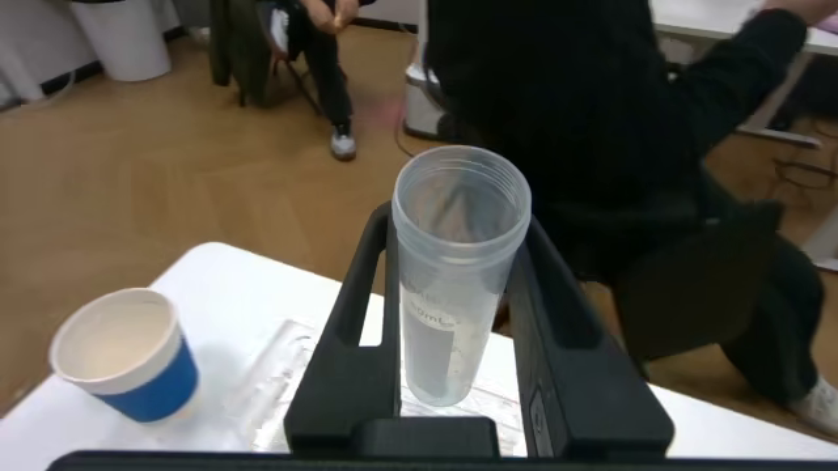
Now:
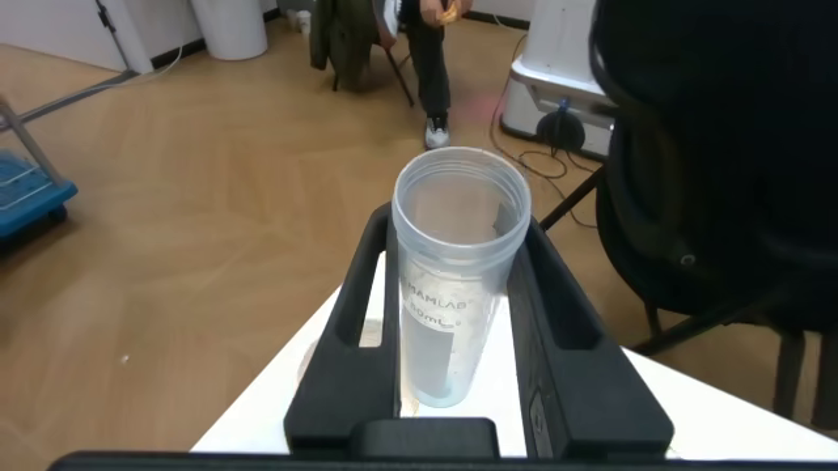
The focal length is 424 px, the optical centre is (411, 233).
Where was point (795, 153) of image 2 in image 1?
[558, 132]
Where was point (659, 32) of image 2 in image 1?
[451, 40]
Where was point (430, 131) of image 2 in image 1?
[334, 138]
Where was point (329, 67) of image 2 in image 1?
[233, 83]
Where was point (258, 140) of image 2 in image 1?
[163, 161]
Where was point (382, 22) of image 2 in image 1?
[269, 35]
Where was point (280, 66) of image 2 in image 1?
[185, 85]
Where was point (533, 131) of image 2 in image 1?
[434, 131]
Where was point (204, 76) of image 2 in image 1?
[103, 100]
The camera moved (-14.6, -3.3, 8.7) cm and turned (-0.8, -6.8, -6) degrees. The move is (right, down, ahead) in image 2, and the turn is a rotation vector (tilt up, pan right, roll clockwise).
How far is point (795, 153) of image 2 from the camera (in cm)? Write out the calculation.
Match in image 1: (558, 132)
Lens distortion: small
Without the rotation = (558, 132) rotated by (0.8, 6.8, 6) degrees = (628, 140)
Disparity in x = 628 - 795 = -167 px
Pixels from centre = 628 - 411 = 217 px
Depth = (focal length * move right - pixels from centre * move ahead) / disparity = (424 * (-14.6) - 217 * 8.7) / (-167) = (-6190.4 - 1887.9) / (-167) = -8078.3 / (-167) = 48.4 cm
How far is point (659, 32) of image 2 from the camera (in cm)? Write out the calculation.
Match in image 1: (451, 40)
Lens distortion: small
Without the rotation = (451, 40) rotated by (0.8, 6.8, 6) degrees = (524, 37)
Disparity in x = 524 - 659 = -135 px
Pixels from centre = 524 - 411 = 113 px
Depth = (focal length * move right - pixels from centre * move ahead) / disparity = (424 * (-14.6) - 113 * 8.7) / (-135) = (-6190.4 - 983.1) / (-135) = -7173.5 / (-135) = 53.1 cm
